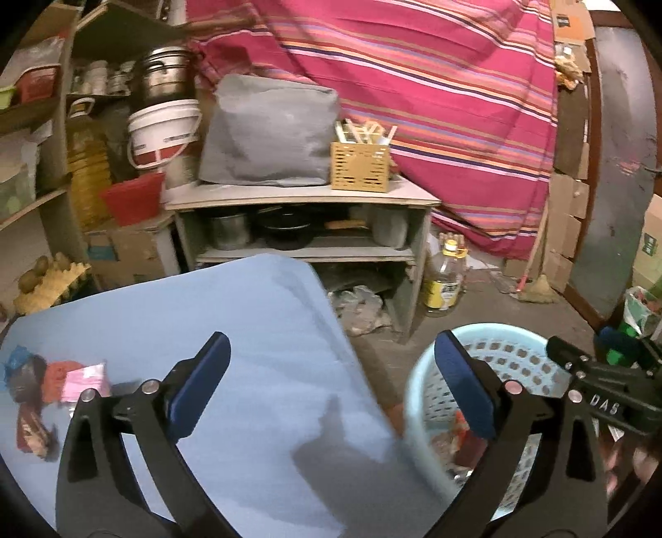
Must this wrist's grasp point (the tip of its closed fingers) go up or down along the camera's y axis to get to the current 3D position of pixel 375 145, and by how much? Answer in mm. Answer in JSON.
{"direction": "up", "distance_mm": 343}

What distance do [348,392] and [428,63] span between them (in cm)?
115.6

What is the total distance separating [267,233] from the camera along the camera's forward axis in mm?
788

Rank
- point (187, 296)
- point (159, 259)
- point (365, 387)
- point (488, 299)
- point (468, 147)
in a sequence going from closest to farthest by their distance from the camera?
point (365, 387) < point (187, 296) < point (159, 259) < point (468, 147) < point (488, 299)

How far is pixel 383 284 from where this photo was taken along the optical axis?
39.52 inches

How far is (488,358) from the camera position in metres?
0.288

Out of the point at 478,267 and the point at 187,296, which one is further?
the point at 478,267

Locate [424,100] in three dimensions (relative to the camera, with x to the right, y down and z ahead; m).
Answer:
(0.373, -0.648, 0.819)

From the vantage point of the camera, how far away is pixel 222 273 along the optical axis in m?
0.410

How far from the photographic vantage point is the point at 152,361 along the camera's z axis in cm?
24.0

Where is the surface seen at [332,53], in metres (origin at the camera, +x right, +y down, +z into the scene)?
(0.007, -0.783, 0.715)

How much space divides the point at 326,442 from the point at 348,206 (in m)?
0.803

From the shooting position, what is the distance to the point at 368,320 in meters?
0.951

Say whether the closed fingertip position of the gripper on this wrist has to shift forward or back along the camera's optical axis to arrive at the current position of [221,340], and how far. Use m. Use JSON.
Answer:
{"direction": "back", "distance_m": 0.034}

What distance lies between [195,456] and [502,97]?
144.3 centimetres

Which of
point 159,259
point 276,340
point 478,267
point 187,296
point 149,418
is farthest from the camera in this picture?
point 478,267

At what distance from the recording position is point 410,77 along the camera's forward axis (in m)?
0.781

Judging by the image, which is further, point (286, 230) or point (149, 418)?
point (286, 230)

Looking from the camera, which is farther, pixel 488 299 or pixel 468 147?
pixel 488 299

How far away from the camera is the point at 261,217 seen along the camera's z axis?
2.598 ft

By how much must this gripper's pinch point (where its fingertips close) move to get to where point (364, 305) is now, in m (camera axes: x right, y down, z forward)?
(0.121, 0.119, 0.789)

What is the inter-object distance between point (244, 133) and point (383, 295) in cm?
79.1

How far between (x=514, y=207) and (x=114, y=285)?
1.764 m

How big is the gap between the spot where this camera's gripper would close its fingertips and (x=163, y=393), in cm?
8.8

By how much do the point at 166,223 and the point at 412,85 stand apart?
1.004 meters

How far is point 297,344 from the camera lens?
28.4 cm

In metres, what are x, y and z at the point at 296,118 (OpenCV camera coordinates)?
(-0.095, -0.400, 0.624)
